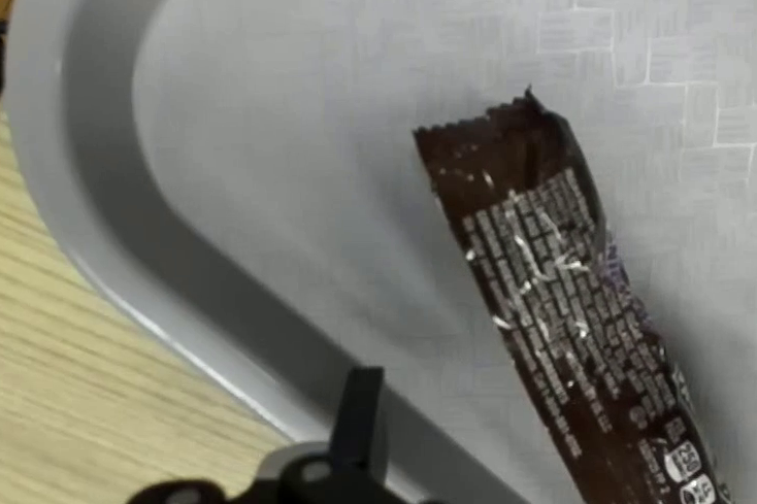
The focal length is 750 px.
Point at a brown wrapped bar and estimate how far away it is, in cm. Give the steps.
Location: (564, 337)
Endpoints: (515, 371), (646, 312)
Size in pixels = √((646 − 515)² + (371 − 312)²) = 144 px
Real size ≈ 3.1 cm
Depth = focal length × real size ÷ size in pixels = 750 × 3.1 ÷ 144 = 16.1 cm
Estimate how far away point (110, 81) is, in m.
0.161
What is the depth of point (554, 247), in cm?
14.6
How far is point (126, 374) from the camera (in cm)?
18.7
